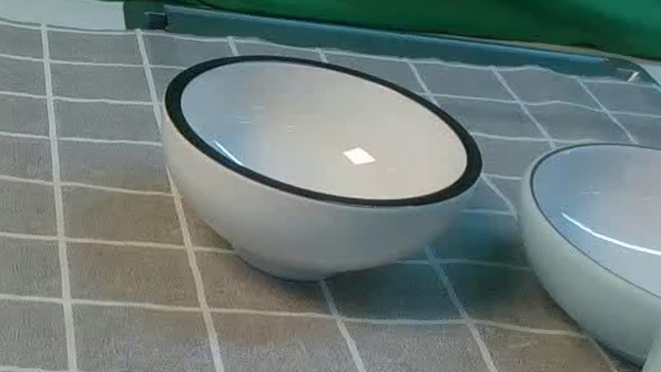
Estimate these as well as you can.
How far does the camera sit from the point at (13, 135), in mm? Approximately 459 mm.
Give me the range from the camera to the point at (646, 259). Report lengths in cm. Approximately 49.1 cm.
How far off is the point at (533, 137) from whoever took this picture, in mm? Approximately 580 mm.
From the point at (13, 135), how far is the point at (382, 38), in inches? Approximately 9.9 in.
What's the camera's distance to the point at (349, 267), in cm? Approximately 39.1 cm.
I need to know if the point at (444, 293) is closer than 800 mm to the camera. Yes.
